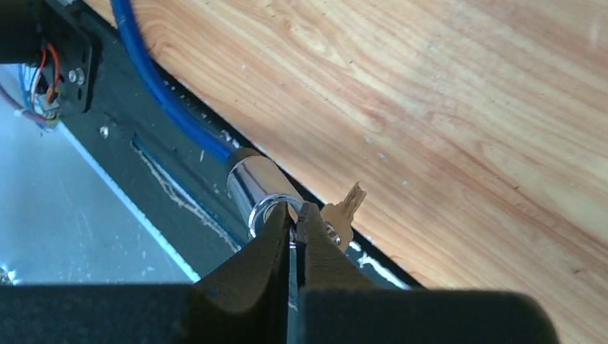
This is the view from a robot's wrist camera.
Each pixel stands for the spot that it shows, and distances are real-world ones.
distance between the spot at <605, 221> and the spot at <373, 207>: 3.9 inches
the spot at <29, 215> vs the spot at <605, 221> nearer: the spot at <605, 221>
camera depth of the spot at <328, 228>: 6.3 inches
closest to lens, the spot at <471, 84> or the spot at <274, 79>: the spot at <471, 84>
